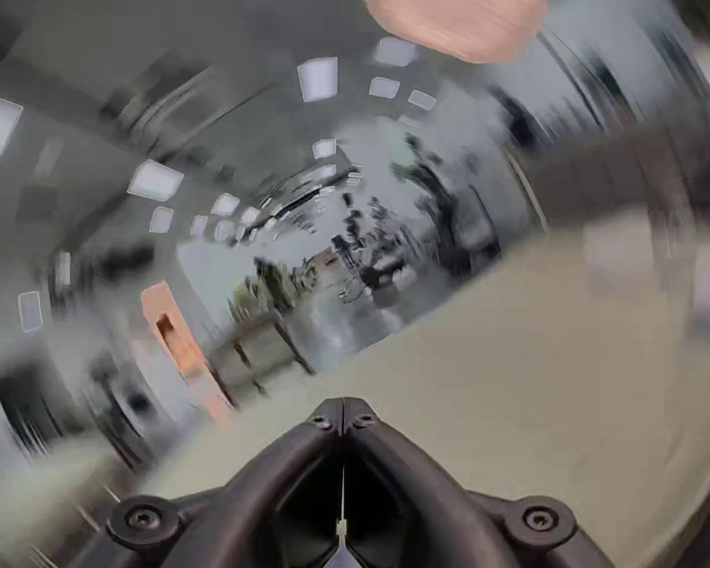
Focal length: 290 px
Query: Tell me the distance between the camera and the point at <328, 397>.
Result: Along the camera's viewing axis, the point at <328, 397> is 3.1 ft out.
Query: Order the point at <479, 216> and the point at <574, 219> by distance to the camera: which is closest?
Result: Comparing the point at <479, 216> with the point at <574, 219>, the nearer to the camera is the point at <574, 219>.
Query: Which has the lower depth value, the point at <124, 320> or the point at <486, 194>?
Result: The nearer to the camera, of the point at <124, 320> and the point at <486, 194>, is the point at <486, 194>.
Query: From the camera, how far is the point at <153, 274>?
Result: The distance between the camera and the point at <153, 274> comes out to 21.3 ft.
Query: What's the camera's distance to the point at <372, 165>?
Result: The z-distance from the camera to the point at <372, 165> is 21.1 ft.
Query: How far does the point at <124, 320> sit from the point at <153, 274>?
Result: Measured in 3D, the distance from the point at <153, 274> to the point at <124, 320> is 5.3 ft.
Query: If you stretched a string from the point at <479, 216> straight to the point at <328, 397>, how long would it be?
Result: Measured point to point, the point at <479, 216> and the point at <328, 397> are 12.0 ft apart.
